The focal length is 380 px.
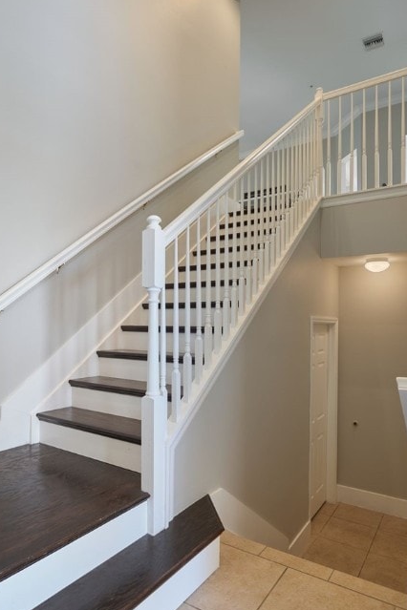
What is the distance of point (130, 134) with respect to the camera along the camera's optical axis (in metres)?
2.96

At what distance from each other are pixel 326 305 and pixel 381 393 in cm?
117

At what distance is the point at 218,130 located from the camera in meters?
4.01

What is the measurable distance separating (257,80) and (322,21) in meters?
1.30

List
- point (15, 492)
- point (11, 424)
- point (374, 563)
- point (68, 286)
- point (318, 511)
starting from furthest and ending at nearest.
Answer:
1. point (318, 511)
2. point (374, 563)
3. point (68, 286)
4. point (11, 424)
5. point (15, 492)

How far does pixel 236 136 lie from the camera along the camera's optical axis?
4.18 meters

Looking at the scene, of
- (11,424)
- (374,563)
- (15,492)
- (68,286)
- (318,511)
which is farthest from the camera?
(318,511)

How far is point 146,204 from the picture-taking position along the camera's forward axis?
3093 millimetres

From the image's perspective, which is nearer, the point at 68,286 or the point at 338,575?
the point at 338,575

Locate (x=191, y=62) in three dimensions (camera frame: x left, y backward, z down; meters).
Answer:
(0.11, -3.63, -2.27)

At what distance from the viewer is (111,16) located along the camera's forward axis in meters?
2.77

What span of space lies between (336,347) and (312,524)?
6.01 feet

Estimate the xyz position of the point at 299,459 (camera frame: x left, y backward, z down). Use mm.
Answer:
(-845, -3296, 1367)

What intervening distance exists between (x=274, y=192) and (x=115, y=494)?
2336mm

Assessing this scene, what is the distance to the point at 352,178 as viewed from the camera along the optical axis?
3.58m

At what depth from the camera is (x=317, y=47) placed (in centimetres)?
513

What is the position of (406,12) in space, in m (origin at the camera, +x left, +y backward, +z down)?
(-2.36, -4.55, -3.39)

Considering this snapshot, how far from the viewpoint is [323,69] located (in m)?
5.55

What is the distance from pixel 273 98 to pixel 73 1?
14.9ft

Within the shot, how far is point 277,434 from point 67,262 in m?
1.95

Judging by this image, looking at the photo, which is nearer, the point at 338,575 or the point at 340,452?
the point at 338,575

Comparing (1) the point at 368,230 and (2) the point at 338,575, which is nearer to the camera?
(2) the point at 338,575

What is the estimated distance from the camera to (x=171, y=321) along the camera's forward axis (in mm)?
2718
